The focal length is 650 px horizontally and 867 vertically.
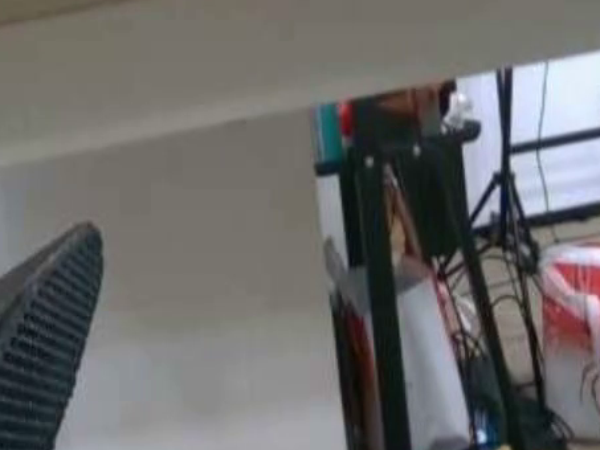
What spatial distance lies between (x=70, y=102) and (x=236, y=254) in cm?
59.6

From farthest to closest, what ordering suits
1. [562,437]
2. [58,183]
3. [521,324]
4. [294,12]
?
[521,324]
[562,437]
[58,183]
[294,12]

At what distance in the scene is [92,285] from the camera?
0.390 feet

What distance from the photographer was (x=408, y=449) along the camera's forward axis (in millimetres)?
1053

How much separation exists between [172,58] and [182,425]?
0.686 meters

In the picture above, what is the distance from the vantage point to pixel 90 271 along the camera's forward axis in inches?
4.66

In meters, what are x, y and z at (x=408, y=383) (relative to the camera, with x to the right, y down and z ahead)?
(0.191, 0.205, 1.132)

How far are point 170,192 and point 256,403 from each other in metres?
0.247

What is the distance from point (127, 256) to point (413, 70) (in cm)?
65.9

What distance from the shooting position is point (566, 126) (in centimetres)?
297.8

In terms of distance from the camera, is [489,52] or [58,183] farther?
[58,183]

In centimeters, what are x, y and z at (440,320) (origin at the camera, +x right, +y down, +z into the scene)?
(25.4, 12.9, 116.4)

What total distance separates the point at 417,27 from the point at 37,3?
157mm

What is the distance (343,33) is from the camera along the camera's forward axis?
11.02 inches

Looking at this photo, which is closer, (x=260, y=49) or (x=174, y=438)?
(x=260, y=49)

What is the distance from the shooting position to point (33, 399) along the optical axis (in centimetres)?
9.7

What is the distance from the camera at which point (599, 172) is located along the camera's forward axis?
2.979 meters

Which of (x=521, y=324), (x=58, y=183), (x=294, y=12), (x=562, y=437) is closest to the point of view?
(x=294, y=12)

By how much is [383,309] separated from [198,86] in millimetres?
764

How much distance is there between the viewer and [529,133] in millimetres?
2983

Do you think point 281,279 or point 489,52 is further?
point 281,279

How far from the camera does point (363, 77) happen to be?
11.19 inches

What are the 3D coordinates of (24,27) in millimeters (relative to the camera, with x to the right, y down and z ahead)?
(-120, -65, 281)
